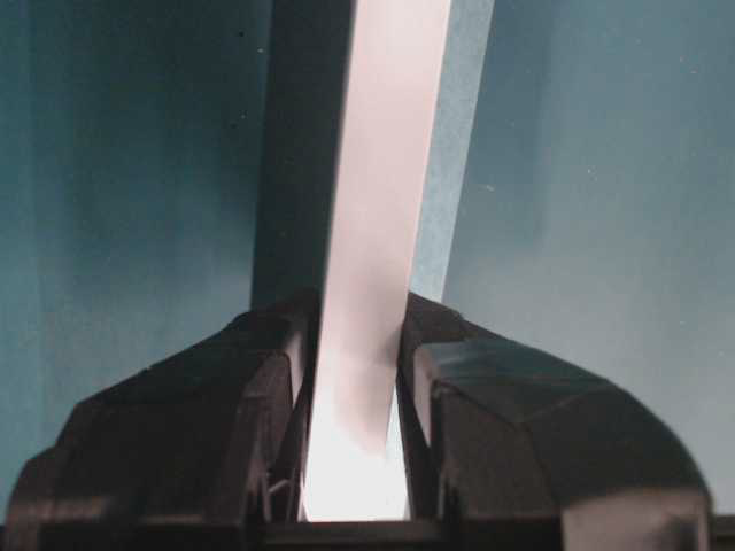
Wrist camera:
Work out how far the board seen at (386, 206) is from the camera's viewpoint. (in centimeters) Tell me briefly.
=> Looks like 12.4 centimetres.
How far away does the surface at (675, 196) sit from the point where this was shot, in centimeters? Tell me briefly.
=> It's about 17.7 centimetres away.
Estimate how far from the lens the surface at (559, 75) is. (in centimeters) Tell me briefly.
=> The depth is 16.7 centimetres.
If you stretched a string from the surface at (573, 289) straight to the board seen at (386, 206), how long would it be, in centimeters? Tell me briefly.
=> I'd say 8.0 centimetres.
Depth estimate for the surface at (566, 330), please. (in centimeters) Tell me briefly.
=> Close to 18.8 centimetres.
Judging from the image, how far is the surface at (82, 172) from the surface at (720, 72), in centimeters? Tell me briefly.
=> Around 15.0 centimetres.
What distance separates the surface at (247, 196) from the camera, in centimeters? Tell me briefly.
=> 17.6 centimetres, roughly.
